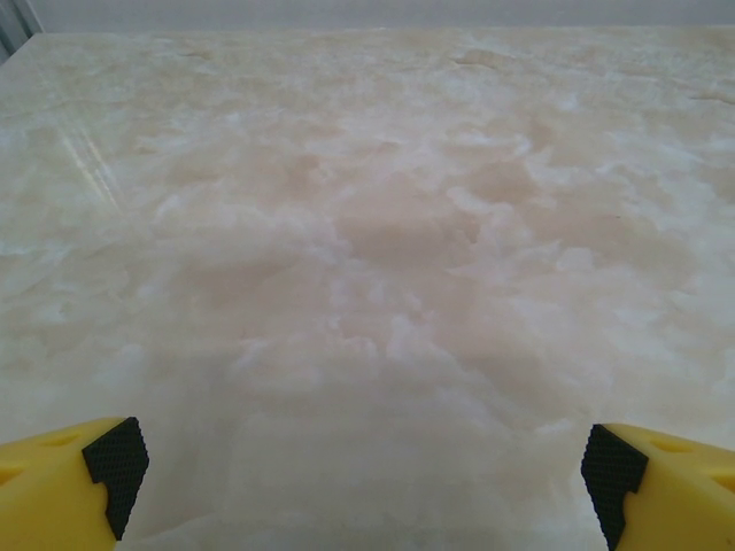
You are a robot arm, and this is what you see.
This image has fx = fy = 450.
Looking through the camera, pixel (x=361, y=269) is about 20.9 centimetres away.
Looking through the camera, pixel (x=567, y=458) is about 15.4 centimetres away.
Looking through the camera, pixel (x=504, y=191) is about 24.2 centimetres away.
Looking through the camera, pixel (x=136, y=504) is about 14.7 centimetres away.
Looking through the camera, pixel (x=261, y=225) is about 22.9 centimetres away.
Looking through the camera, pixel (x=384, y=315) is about 19.3 centimetres away.
